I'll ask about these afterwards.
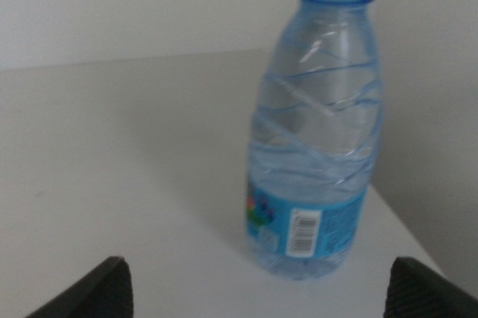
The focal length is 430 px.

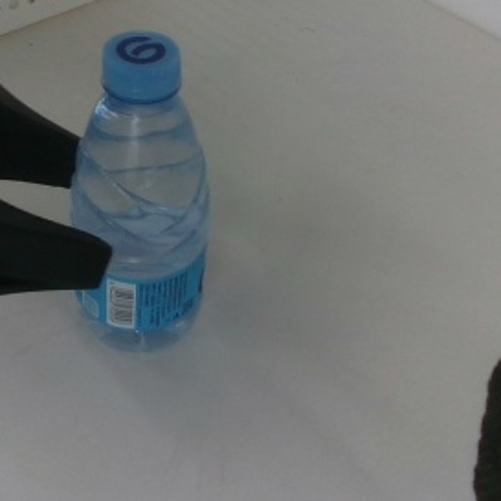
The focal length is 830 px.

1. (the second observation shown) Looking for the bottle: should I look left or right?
left
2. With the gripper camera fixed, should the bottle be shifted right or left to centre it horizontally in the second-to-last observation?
left
